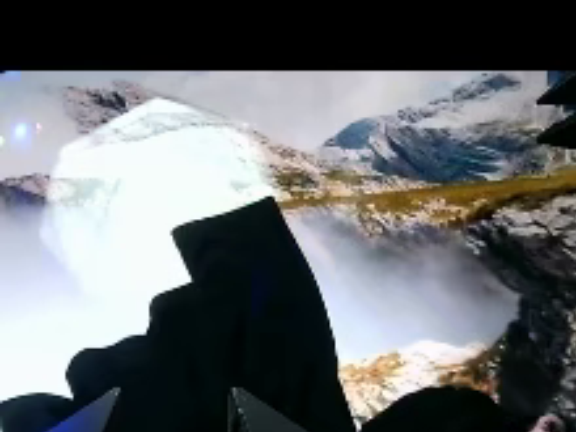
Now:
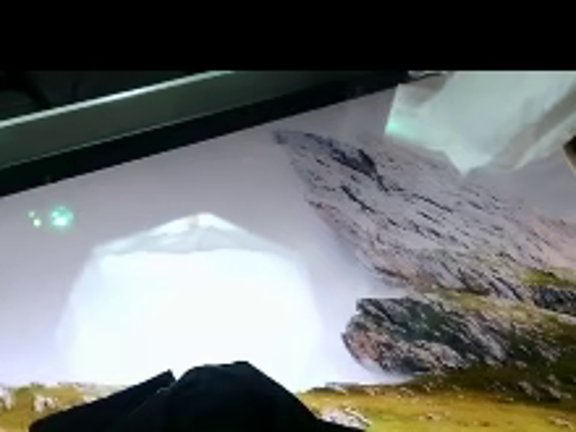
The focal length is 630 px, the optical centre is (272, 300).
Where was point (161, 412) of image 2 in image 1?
on the gripper
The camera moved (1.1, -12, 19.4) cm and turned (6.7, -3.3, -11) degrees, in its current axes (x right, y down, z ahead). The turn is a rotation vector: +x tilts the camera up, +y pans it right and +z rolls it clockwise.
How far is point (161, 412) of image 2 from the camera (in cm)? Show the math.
In image 1: it moves with the camera, so can't triangulate
Depth ~ 14.2 cm
